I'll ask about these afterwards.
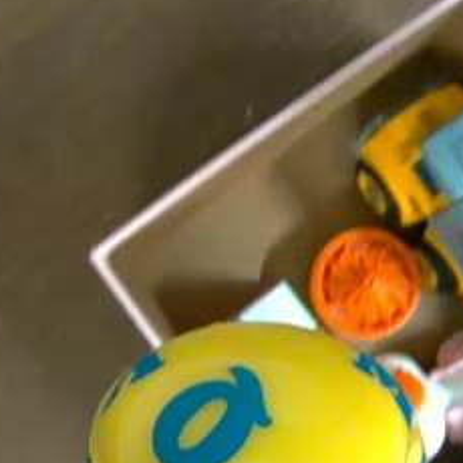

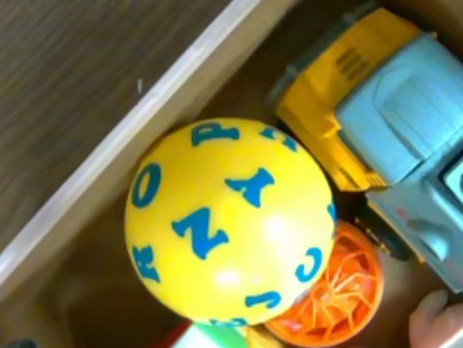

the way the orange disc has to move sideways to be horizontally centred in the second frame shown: left.
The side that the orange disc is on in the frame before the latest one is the right.
